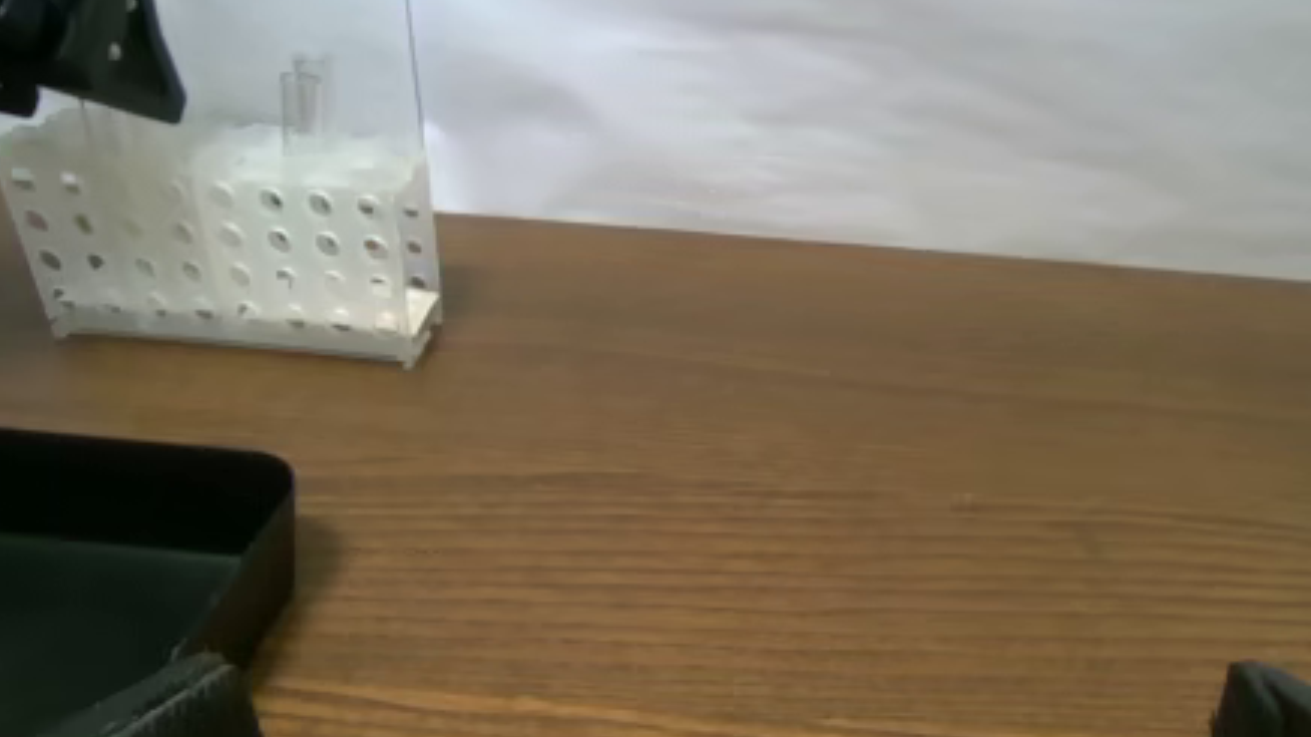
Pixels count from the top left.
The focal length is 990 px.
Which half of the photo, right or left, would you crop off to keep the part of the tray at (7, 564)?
right
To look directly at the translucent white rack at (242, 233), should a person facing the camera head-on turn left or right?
right
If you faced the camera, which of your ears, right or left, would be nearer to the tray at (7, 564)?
right
